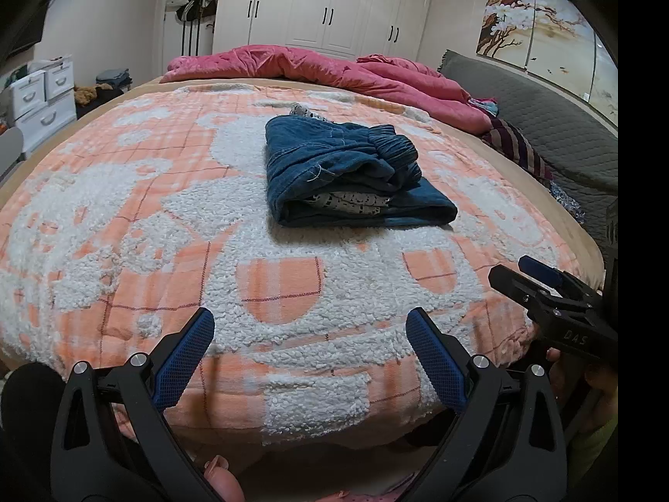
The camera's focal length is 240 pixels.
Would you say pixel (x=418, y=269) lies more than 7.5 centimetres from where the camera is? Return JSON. {"estimate": true}
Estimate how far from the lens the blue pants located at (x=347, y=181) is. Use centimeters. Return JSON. {"estimate_cm": 18.1}
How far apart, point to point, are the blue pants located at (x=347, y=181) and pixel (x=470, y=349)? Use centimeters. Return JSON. {"estimate_cm": 17.0}
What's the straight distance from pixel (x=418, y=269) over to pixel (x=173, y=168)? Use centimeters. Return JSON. {"estimate_cm": 26.8}
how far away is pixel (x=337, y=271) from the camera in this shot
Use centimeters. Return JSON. {"estimate_cm": 16.3}
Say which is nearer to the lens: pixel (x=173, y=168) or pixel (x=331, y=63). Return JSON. {"estimate": "pixel (x=173, y=168)"}
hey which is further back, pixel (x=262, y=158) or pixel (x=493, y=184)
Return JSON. {"estimate": "pixel (x=493, y=184)"}
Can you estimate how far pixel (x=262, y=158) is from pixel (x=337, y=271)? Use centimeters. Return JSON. {"estimate_cm": 17.8}
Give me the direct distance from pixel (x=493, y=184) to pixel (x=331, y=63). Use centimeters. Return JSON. {"estimate_cm": 87.2}
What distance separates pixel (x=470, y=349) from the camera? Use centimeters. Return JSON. {"estimate_cm": 14.4}
